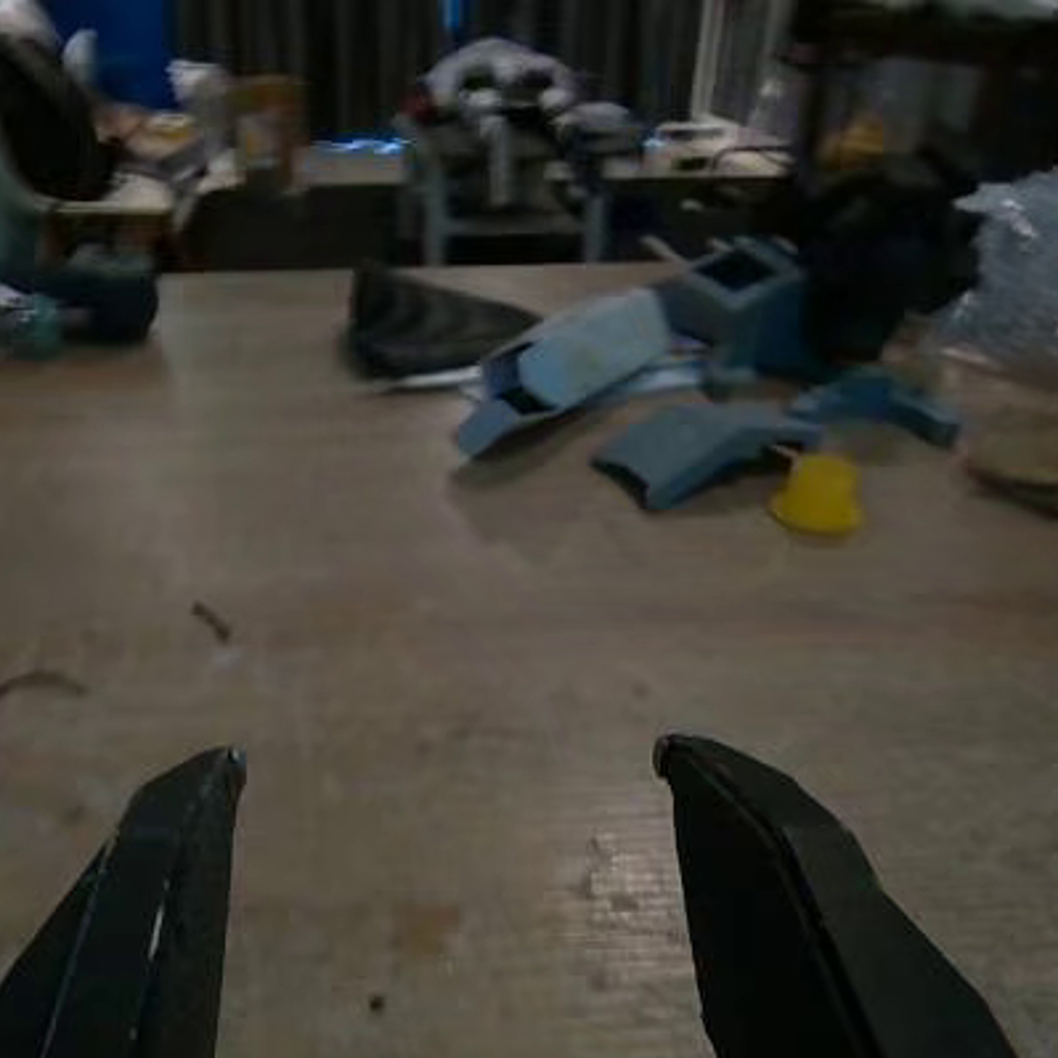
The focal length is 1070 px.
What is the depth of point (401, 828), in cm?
22.3
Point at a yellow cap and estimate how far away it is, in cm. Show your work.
Position in the image: (818, 497)
Edges: (778, 494), (855, 494)
Span in pixels = 855 - 778 = 77 px
Real span ~ 2.4 cm
Distance from the camera = focal length * real span / span in pixels = 1070 * 2.4 / 77 = 33.4 cm
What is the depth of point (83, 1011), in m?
0.071
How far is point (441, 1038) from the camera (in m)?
0.178
